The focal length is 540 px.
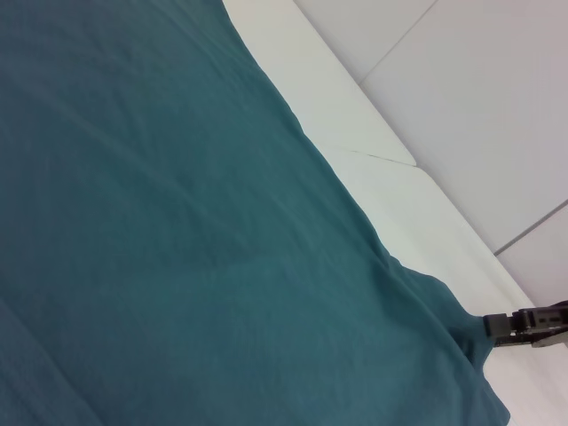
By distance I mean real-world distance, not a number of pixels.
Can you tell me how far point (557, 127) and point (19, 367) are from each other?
2.541ft

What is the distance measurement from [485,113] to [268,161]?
0.477 metres

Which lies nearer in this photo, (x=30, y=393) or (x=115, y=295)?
(x=30, y=393)

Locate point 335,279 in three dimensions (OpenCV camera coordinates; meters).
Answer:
(0.048, 0.052, 0.450)

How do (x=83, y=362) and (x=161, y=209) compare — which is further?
(x=161, y=209)

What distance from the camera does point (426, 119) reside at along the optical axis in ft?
2.953

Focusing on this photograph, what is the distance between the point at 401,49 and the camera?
3.021 feet

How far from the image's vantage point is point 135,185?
35.6 centimetres

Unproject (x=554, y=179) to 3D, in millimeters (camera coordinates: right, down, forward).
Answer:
(397, -53, 785)

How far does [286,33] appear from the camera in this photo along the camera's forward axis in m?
0.869

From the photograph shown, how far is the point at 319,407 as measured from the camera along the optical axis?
1.092ft

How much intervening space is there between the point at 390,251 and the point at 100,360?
0.375m

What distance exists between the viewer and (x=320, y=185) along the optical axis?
0.557m

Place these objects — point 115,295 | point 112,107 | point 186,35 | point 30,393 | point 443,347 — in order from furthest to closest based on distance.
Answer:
point 186,35 → point 443,347 → point 112,107 → point 115,295 → point 30,393

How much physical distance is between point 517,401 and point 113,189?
0.436 metres

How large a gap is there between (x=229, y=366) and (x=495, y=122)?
26.64 inches

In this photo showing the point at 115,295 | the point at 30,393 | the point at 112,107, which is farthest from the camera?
the point at 112,107

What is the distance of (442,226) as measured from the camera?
758 mm

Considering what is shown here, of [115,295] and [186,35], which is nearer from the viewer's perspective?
[115,295]

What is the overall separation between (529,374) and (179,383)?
46.9 centimetres

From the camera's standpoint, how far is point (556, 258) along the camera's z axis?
784 mm

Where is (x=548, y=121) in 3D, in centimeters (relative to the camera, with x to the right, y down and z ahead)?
(39.0, -13.8, 78.7)

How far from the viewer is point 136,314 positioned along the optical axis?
0.286 meters
